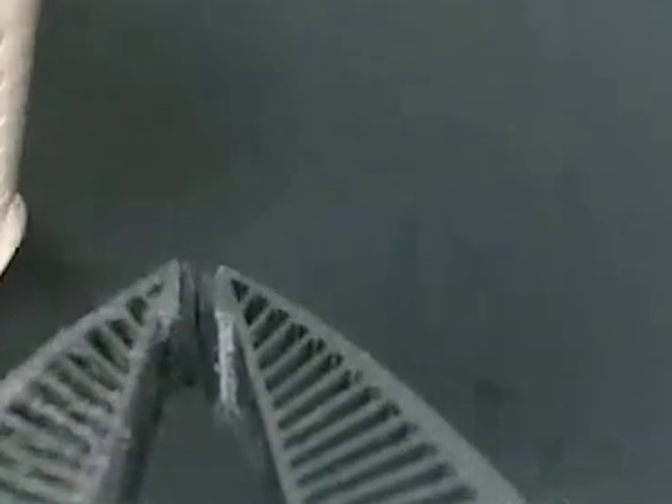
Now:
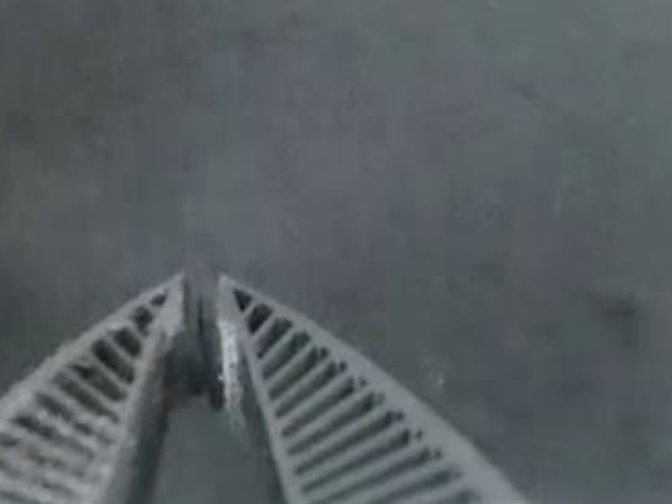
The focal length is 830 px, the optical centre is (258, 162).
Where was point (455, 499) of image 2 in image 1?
on the gripper
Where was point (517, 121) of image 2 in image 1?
[448, 227]
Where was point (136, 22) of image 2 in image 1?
[193, 97]
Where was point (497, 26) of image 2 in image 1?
[449, 154]
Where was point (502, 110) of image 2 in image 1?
[439, 217]
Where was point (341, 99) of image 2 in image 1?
[328, 184]
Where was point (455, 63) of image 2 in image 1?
[413, 175]
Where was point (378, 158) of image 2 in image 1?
[344, 232]
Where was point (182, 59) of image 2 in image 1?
[221, 131]
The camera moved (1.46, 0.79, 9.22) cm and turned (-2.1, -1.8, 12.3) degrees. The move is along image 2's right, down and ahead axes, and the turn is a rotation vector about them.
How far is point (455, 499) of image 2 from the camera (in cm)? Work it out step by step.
Match in image 1: it moves with the camera, so can't triangulate
Estimated depth: about 8.6 cm
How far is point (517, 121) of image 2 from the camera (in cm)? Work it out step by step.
Match in image 1: (448, 227)
Lens distortion: small
With the camera's turn undone = (448, 227) rotated by (2.1, 1.8, -12.3) degrees = (482, 152)
Disparity in x = 482 - 517 = -35 px
Pixels from centre = 482 - 258 = 224 px
Depth = (focal length * move right - pixels from centre * move ahead) / disparity = (830 * 1.46 - 224 * 9.22) / (-35) = (1211.8 - 2065.28) / (-35) = -853.48 / (-35) = 24.4 cm
